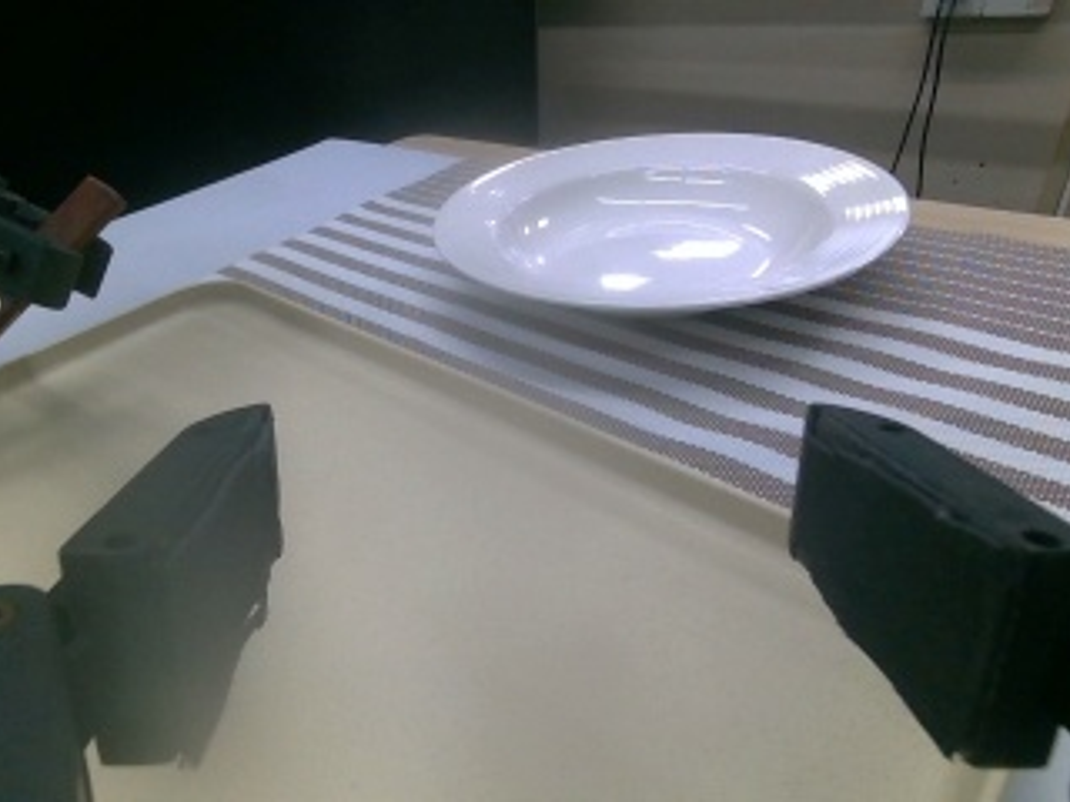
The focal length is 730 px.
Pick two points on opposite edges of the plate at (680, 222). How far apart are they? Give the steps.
Real size: about 20.2 cm
Opposite edges: (436, 223), (907, 223)
Apparent size = 907 - 436 = 471 px
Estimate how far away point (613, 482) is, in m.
0.231
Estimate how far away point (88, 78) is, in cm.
73.3
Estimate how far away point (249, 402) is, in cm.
30.0
